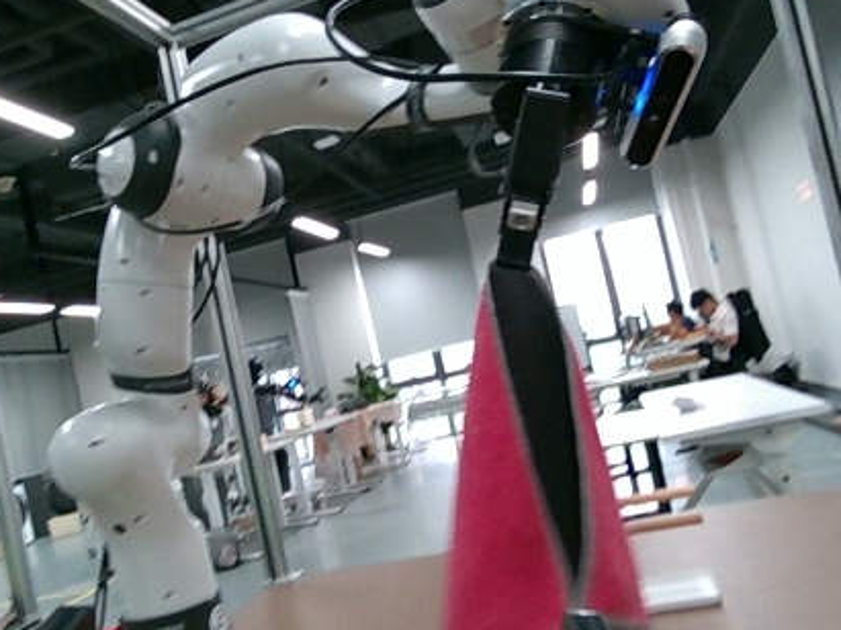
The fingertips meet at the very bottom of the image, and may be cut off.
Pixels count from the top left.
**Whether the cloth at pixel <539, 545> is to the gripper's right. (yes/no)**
yes

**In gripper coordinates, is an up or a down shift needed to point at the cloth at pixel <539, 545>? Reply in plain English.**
To aim directly at the cloth at pixel <539, 545>, the end effector must shift, in its own frame, down.

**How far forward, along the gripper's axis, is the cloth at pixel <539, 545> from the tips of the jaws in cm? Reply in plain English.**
In the pointing direction, the distance still to close between the jaws and the cloth at pixel <539, 545> is 26.8 centimeters.

